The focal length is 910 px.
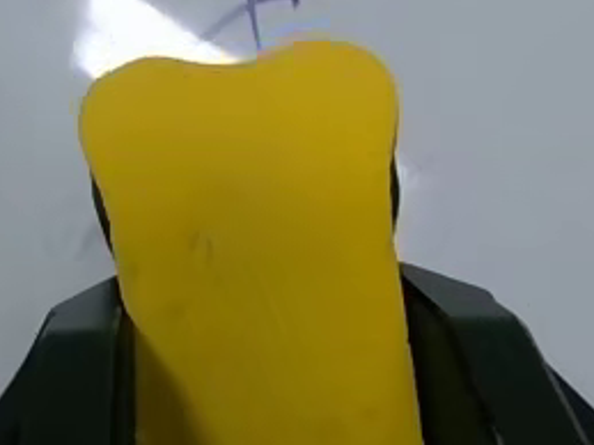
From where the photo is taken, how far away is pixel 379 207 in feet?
0.299

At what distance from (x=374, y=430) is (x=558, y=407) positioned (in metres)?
0.017

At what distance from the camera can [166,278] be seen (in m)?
0.087

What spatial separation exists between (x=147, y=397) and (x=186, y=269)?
0.013 meters

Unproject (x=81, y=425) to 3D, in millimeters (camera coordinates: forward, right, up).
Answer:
(70, -17, -16)

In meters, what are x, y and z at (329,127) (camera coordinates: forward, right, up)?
(0.094, 0.003, 0.010)

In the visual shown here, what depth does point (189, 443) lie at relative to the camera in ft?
0.272

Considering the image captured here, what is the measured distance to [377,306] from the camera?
86 millimetres

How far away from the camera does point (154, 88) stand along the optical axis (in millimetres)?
95

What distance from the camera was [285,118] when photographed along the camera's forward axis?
94 millimetres

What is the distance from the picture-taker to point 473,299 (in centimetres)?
9.1

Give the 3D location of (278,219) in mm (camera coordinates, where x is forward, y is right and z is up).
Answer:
(89, -2, 0)

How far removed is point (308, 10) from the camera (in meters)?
0.175

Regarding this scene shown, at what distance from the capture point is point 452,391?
8.0 cm
